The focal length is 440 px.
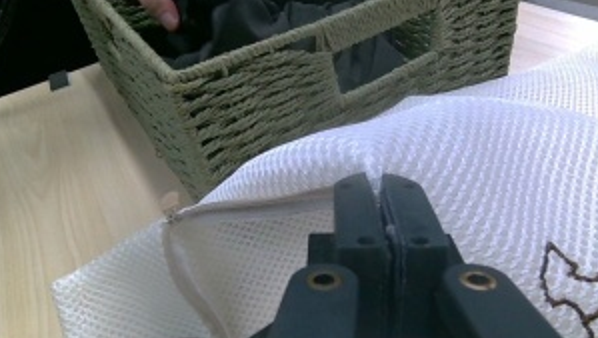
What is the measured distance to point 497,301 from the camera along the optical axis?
65mm

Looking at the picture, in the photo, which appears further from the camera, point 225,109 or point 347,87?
point 347,87

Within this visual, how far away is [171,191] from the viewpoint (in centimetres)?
33.7

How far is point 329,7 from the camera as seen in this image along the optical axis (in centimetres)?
36.2

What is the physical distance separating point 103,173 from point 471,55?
0.308 meters

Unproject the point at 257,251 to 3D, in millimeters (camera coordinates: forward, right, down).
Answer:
(161, -15, 30)

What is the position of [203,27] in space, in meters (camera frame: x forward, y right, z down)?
(0.357, -0.075, -0.113)

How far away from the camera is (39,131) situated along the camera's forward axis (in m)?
0.456

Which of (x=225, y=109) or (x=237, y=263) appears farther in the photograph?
(x=225, y=109)

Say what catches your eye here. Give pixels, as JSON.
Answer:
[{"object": "white mesh bag", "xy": [553, 145]}]

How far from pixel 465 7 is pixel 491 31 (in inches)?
1.53

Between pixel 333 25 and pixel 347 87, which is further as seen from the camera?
pixel 347 87

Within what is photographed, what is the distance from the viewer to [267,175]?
165 millimetres

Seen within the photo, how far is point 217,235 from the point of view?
16.8 cm

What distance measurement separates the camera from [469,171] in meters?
0.161

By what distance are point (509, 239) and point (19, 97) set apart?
1.834 ft

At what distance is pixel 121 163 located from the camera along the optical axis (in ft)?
1.259

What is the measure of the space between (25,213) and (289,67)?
0.844ft
